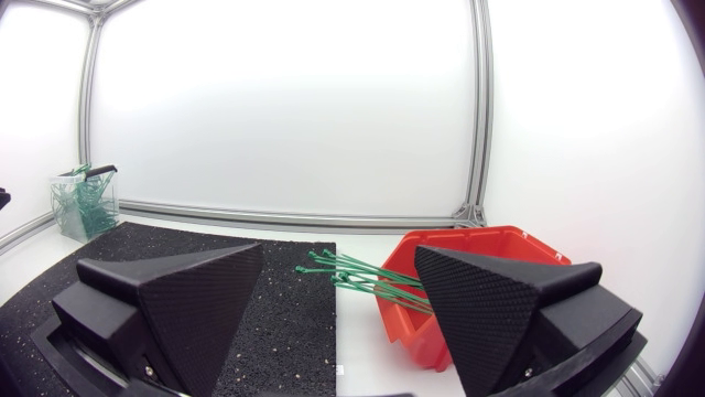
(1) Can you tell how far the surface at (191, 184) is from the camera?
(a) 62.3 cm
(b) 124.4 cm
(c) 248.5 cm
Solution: (a)
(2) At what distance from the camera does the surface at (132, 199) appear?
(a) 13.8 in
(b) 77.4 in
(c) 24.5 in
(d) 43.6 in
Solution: (c)
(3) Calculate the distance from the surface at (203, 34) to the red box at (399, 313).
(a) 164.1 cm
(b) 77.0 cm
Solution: (b)
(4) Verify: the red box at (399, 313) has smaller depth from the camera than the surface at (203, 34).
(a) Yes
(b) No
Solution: (a)
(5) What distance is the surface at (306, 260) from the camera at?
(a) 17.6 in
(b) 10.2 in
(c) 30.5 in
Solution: (a)
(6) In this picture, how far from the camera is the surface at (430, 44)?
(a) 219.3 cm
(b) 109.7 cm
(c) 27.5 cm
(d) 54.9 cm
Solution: (d)
